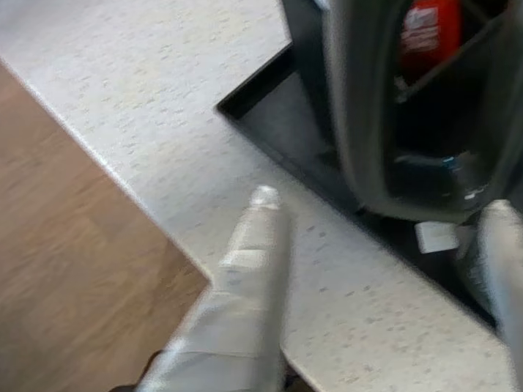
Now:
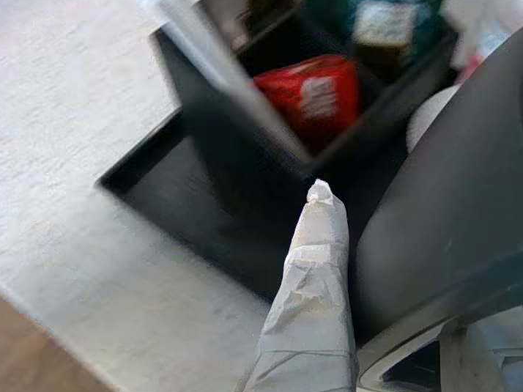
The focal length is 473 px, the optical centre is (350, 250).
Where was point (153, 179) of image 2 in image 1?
[262, 109]
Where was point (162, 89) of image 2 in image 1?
[276, 28]
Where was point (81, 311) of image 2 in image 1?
[195, 219]
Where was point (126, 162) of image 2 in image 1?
[239, 91]
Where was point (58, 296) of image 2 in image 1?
[177, 205]
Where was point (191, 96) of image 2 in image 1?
[301, 29]
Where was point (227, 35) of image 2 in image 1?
out of view
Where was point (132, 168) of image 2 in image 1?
[244, 97]
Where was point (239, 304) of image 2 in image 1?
[331, 224]
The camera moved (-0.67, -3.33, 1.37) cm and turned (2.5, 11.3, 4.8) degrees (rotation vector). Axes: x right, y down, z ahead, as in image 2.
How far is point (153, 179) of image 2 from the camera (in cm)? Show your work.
Same point in image 1: (262, 109)
Lens distortion: small
Corrected for the turn = (262, 109) rotated by (-2.5, -11.3, -4.8) degrees = (151, 136)
Disparity in y = 136 - 179 = -43 px
Pixels from centre = 136 - 250 = -114 px
Depth = (focal length · move down - pixels from centre · move ahead) / disparity = (473 · (-3.33) - (-114) · 1.37) / (-43) = (-1575.09 - (-156.18)) / (-43) = -1418.91 / (-43) = 33.0 cm
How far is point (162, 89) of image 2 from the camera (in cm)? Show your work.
Same point in image 1: (276, 28)
Lens distortion: small
Corrected for the turn = (276, 28) rotated by (-2.5, -11.3, -4.8) degrees = (160, 52)
Disparity in y = 52 - 89 = -37 px
Pixels from centre = 52 - 250 = -198 px
Depth = (focal length · move down - pixels from centre · move ahead) / disparity = (473 · (-3.33) - (-198) · 1.37) / (-37) = (-1575.09 - (-271.26)) / (-37) = -1303.83 / (-37) = 35.2 cm
